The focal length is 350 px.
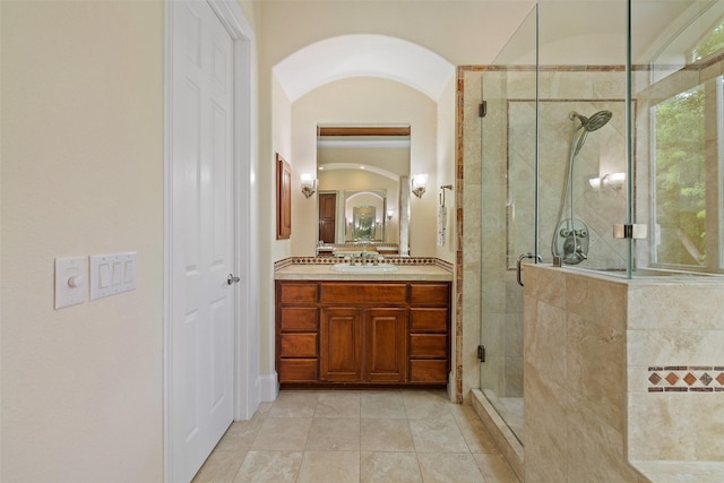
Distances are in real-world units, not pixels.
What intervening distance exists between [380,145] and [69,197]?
2674 millimetres

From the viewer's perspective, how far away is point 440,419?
2.29 m

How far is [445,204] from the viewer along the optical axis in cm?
284

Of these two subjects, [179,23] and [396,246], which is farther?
[396,246]

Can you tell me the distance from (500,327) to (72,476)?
2227 mm

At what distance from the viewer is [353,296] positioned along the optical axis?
2592mm

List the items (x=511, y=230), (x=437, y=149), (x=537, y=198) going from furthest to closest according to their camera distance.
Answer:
(x=437, y=149) > (x=511, y=230) > (x=537, y=198)

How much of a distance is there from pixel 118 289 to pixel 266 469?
1.28 meters

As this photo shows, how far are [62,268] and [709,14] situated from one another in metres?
2.82

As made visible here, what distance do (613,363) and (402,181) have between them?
8.02 feet

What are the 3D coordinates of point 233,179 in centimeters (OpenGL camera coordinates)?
(-80, 39, -218)

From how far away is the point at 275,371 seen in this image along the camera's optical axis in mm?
2582

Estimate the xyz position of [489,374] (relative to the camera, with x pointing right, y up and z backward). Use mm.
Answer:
(887, -930, -2439)

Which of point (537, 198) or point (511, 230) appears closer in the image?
point (537, 198)

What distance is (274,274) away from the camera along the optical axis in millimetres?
2578

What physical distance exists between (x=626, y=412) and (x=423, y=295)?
1.60 metres

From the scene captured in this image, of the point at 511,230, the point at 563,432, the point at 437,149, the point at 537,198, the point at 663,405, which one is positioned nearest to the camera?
the point at 663,405

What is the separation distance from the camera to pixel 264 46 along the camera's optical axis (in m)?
2.50

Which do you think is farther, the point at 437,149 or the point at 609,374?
the point at 437,149

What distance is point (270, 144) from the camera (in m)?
2.50

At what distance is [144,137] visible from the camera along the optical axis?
3.93 feet

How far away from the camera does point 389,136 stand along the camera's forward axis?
3.25 meters

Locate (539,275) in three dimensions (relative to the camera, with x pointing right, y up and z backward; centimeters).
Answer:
(78, -15, -155)
